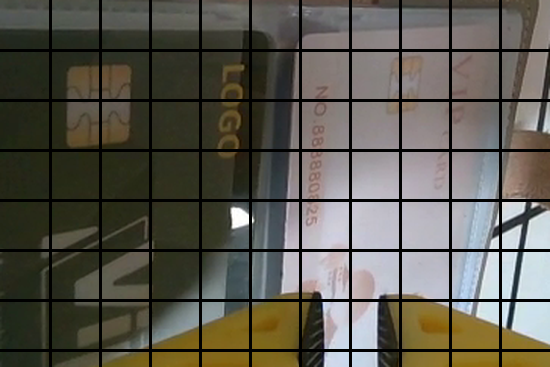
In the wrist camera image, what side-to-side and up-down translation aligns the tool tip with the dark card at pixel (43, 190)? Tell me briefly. Roughly 0.04 metres left and 0.03 metres up.
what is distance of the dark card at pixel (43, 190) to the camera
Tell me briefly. Looks like 0.08 metres.
